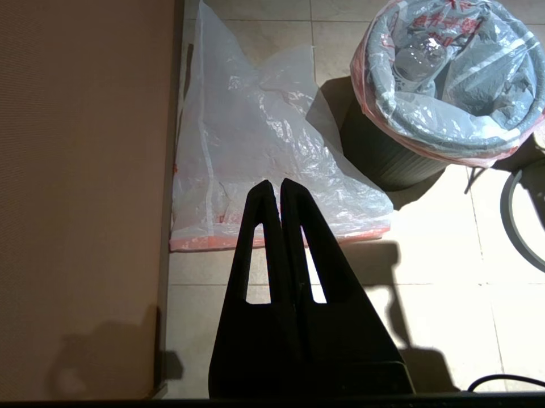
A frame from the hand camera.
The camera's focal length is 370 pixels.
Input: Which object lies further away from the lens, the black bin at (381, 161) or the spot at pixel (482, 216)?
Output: Depth comparison of the black bin at (381, 161) and the spot at pixel (482, 216): the farther is the spot at pixel (482, 216).
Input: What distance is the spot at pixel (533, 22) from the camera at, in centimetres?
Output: The estimated depth of the spot at pixel (533, 22) from the camera is 99.2 cm.
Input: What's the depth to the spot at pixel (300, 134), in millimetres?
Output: The spot at pixel (300, 134) appears at a camera distance of 663 mm.
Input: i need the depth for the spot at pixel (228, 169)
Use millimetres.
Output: Seen from the camera, the spot at pixel (228, 169) lies at a depth of 700 mm.
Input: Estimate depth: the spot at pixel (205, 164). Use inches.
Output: In this image, the depth of the spot at pixel (205, 164) is roughly 27.6 in.
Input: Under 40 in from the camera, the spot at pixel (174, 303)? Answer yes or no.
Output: yes
